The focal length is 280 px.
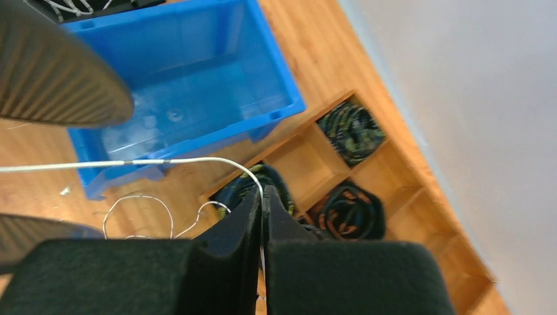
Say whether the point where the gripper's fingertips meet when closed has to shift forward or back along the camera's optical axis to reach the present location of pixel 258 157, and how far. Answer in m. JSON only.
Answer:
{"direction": "forward", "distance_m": 0.197}

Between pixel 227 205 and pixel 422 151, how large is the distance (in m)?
0.342

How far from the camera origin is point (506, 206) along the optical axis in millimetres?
391

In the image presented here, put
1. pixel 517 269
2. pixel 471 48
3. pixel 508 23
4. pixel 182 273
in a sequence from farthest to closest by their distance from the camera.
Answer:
pixel 517 269 > pixel 471 48 > pixel 508 23 > pixel 182 273

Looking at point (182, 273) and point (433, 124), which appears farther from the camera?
point (433, 124)

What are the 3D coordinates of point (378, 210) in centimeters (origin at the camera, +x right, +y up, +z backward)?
(12.5, -6.7, -34.6)

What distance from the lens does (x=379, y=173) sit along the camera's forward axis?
0.434m

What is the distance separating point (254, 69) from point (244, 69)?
39 mm

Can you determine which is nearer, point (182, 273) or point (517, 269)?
point (182, 273)

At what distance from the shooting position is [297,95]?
0.993 feet

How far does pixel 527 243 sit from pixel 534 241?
0.013m

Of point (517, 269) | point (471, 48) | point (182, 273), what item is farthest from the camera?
point (517, 269)

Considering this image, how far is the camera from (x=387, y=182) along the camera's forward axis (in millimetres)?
435

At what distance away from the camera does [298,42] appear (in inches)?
17.61

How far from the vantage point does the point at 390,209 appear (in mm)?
403

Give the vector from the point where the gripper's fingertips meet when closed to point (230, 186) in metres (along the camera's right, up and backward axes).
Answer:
(-0.045, -0.015, -0.171)

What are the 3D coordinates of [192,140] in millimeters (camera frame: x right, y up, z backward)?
(-79, 14, -266)

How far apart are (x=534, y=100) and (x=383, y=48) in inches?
8.54

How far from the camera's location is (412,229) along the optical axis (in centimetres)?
43.1

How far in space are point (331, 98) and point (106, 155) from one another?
0.323 m

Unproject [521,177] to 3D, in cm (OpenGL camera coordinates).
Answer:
(31.4, -2.8, -35.8)

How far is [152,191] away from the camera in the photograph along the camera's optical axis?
0.353 metres

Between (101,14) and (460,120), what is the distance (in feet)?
1.594

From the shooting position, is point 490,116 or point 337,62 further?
point 337,62

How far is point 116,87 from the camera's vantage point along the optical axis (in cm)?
11.2

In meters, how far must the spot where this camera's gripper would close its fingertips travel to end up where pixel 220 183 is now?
0.189

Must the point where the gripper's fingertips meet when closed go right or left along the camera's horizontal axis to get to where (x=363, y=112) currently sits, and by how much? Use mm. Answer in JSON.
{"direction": "right", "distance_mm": 124}
